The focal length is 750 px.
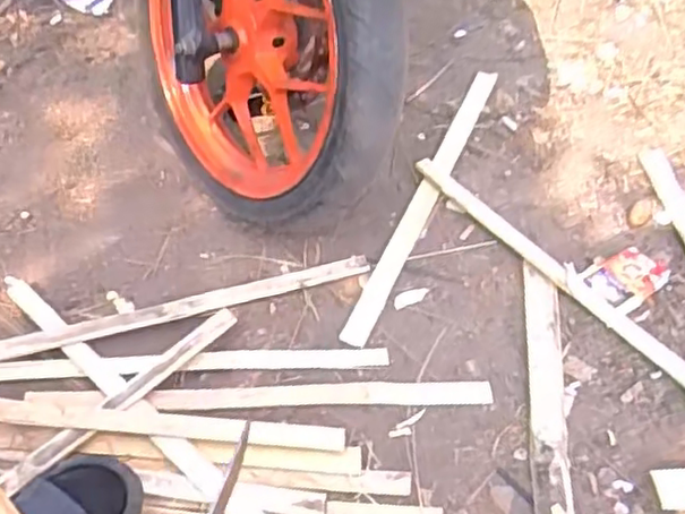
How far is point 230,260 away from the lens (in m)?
0.987

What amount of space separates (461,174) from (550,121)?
200 millimetres

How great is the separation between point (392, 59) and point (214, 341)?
0.387 meters

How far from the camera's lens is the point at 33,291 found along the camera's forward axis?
937mm

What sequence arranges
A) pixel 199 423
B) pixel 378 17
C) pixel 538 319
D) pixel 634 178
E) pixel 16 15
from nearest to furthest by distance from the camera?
pixel 378 17 → pixel 199 423 → pixel 538 319 → pixel 634 178 → pixel 16 15

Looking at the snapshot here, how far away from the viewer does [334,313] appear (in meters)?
0.923

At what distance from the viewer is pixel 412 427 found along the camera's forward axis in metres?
0.829

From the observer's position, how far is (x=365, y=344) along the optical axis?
2.929 ft

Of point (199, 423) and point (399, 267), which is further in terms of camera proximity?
point (399, 267)

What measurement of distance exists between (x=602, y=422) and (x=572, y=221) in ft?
1.031

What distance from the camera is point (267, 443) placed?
2.586 feet

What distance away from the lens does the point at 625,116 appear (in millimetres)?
1189

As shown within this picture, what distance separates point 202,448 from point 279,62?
1.550ft

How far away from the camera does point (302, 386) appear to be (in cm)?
85.4

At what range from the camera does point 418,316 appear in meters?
0.926

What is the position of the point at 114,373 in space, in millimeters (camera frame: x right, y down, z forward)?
(-263, 134, 850)

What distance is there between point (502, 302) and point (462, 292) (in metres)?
0.050

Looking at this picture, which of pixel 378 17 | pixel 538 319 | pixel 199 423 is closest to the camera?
pixel 378 17

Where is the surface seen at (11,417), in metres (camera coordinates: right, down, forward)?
(-0.354, 0.172, 0.783)

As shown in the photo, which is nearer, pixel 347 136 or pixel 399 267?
pixel 347 136

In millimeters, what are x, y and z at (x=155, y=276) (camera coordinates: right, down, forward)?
(-244, 26, 964)

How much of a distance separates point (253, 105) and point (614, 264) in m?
0.572

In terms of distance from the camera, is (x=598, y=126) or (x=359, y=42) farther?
(x=598, y=126)
